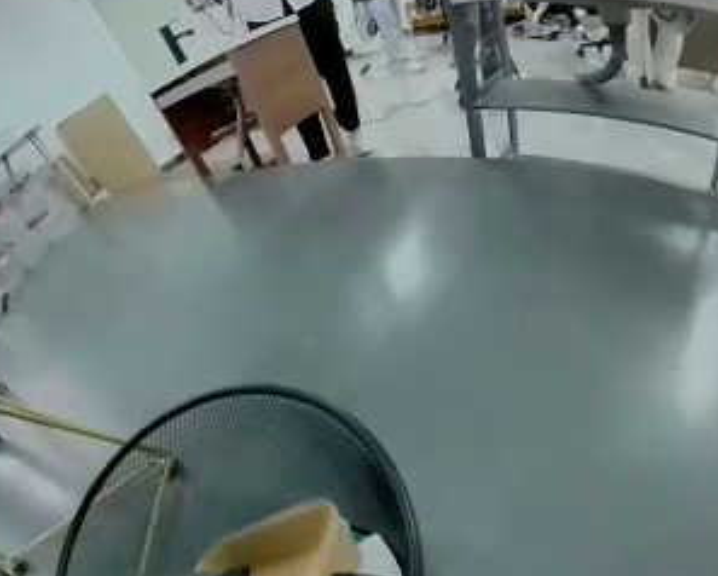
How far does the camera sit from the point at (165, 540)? Somewhere near 15.4in.
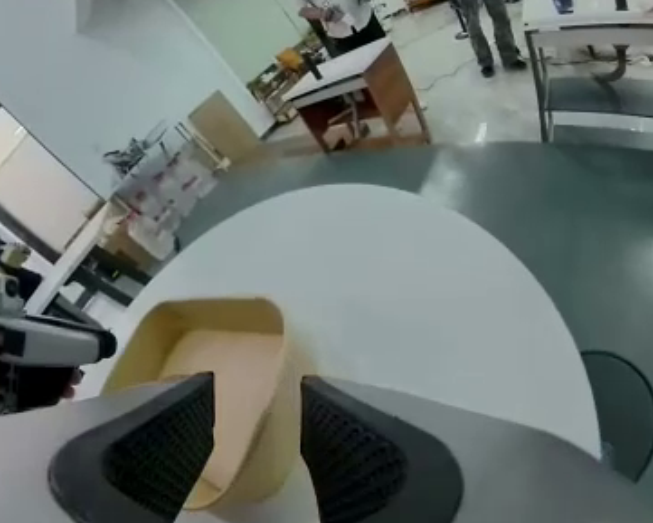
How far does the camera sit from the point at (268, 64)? Somewhere near 139.4in.
